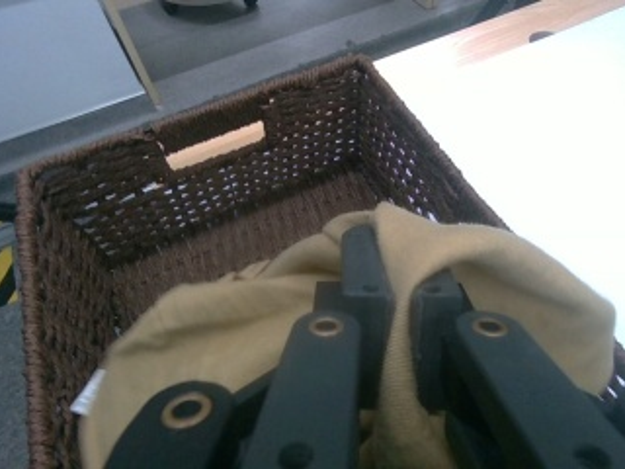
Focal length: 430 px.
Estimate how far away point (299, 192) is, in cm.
40.6
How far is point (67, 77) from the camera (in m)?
1.217
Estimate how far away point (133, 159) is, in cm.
30.8
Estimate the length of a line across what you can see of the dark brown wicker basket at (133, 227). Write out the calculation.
Real size ≈ 26.5 cm
Opposite edges: (24, 333), (411, 113)
Size in the image = sqrt((411 - 24)^2 + (333 - 113)^2) = 445 px
